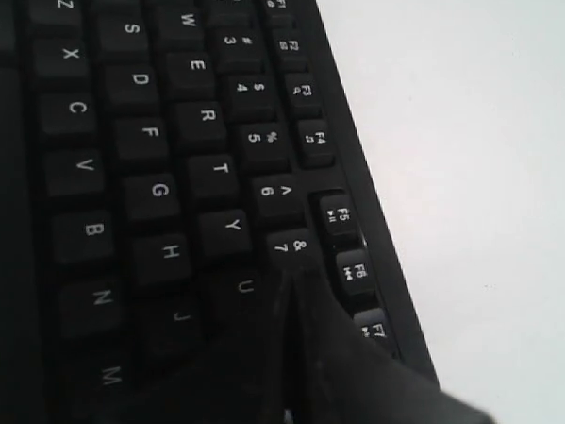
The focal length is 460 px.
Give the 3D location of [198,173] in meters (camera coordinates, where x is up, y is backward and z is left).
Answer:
(0.012, -0.139, 0.025)

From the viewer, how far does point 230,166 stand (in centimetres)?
14.4

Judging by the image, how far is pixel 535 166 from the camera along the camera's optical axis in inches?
8.67

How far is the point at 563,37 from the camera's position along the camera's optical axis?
263 mm

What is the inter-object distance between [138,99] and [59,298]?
0.203 ft

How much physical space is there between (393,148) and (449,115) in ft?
0.126

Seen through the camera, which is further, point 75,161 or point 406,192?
point 406,192

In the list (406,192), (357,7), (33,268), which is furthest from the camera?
(357,7)

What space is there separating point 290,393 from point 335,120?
94mm

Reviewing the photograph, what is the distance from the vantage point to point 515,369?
0.179m

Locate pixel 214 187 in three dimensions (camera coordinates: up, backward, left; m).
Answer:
(0.007, -0.140, 0.020)

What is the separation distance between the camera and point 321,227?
146 millimetres

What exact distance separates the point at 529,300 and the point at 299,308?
139 millimetres

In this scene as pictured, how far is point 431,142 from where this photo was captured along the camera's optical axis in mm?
205

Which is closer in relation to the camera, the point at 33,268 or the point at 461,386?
the point at 33,268

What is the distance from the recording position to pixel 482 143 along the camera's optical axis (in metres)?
0.215

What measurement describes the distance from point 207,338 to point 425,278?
9.3 cm

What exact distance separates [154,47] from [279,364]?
0.386 ft

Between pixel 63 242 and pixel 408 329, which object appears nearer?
pixel 63 242

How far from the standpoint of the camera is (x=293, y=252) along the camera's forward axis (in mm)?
140

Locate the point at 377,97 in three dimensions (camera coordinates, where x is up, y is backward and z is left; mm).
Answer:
(50, -203, -42)

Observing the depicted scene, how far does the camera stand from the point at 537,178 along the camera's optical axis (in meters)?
0.218

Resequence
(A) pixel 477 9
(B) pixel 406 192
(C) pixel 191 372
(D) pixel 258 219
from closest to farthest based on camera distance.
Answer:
(C) pixel 191 372
(D) pixel 258 219
(B) pixel 406 192
(A) pixel 477 9
